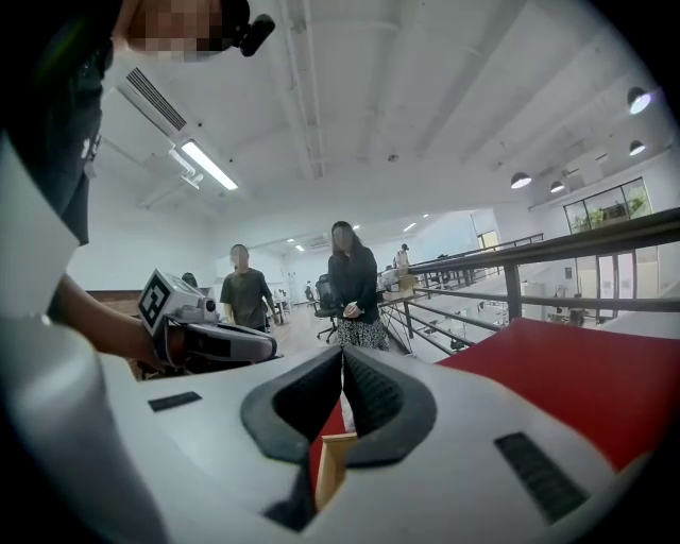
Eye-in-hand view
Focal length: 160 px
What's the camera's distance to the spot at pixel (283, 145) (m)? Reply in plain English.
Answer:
I'd say 2.46 m.
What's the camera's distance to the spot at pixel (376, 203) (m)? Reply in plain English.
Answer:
I'd say 3.79 m.
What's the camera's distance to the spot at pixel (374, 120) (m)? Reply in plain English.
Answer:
I'd say 2.36 m.
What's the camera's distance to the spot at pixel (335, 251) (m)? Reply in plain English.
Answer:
I'd say 1.48 m.
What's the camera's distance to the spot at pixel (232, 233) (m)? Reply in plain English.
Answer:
I'd say 3.69 m.
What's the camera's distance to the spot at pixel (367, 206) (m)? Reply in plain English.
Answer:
I'd say 3.79 m.
